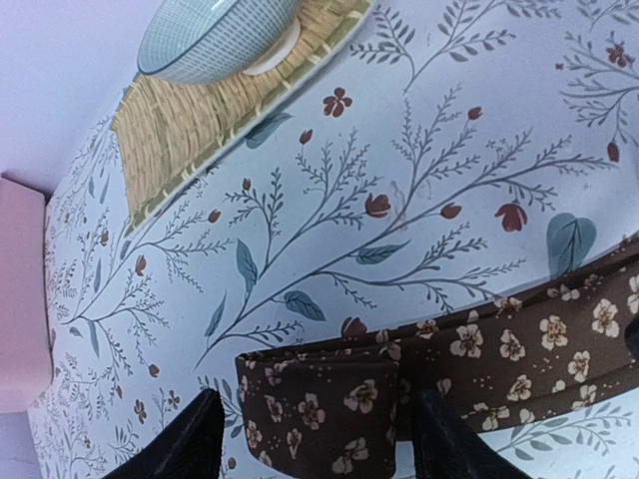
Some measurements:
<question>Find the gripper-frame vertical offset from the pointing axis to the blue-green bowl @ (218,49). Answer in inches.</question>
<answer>4.1 inches up.</answer>
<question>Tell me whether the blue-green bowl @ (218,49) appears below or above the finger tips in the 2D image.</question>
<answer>Above.</answer>
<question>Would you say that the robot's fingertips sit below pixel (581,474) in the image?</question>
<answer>No.</answer>
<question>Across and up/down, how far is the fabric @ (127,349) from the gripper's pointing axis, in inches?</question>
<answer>5.5 inches to the left, then 3.2 inches down.</answer>
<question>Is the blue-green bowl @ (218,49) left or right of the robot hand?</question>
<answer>Left.</answer>
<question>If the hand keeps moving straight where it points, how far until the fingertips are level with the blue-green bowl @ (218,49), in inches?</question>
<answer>Roughly 3.5 inches.</answer>
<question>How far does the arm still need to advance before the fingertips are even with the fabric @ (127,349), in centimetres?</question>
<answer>Roughly 9.5 centimetres.</answer>
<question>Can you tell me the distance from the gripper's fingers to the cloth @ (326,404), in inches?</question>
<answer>Roughly 0.3 inches.</answer>
